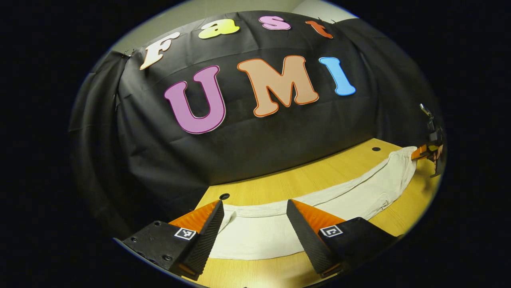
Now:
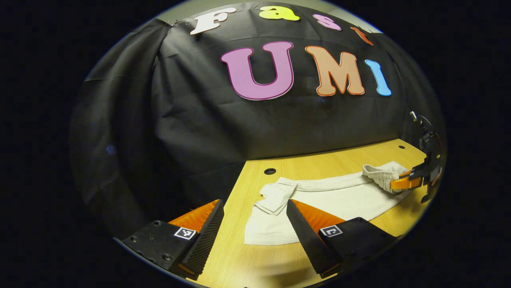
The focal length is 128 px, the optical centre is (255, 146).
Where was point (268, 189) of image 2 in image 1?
hidden
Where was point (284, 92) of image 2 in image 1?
[220, 122]
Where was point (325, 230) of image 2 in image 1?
on the gripper
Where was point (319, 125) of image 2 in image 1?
[268, 146]
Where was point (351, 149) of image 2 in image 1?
[312, 163]
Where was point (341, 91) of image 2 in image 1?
[286, 105]
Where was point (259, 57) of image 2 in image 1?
[193, 89]
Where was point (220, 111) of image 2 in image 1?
[172, 146]
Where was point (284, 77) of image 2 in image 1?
[216, 107]
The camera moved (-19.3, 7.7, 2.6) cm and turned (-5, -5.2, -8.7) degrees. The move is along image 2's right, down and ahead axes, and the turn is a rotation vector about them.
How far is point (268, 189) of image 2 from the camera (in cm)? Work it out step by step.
In image 1: hidden, so can't triangulate
Estimated depth ≈ 38.8 cm
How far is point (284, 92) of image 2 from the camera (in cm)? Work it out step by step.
In image 1: (220, 122)
Lens distortion: too large to triangulate
Estimated depth ≈ 49.4 cm
